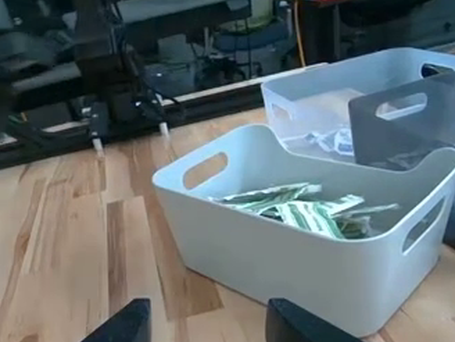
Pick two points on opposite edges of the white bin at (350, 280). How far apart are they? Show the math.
True size ≈ 20.0 cm
Edges: (165, 212), (439, 246)
Apparent size = √((439 - 165)² + (246 - 212)²) = 276 px
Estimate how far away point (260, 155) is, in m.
0.434
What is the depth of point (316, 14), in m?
2.705
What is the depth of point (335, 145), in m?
0.534
